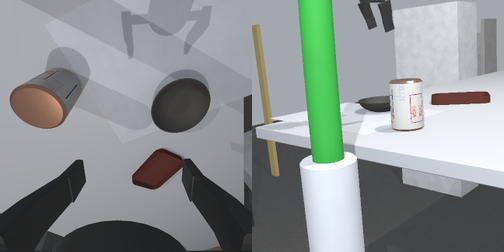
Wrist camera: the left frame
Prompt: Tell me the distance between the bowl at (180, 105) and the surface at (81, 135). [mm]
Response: ~271 millimetres

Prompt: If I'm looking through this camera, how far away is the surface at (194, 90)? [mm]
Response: ~311 millimetres

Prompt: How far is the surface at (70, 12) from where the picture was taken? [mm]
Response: ~244 millimetres

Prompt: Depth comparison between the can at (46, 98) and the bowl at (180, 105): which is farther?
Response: The bowl

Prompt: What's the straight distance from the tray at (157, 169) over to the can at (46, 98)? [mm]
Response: ~398 millimetres

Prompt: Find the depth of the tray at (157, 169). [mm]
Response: ~480 millimetres

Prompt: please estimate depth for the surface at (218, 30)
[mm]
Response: ~253 millimetres

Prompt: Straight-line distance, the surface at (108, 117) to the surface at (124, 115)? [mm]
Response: ~40 millimetres

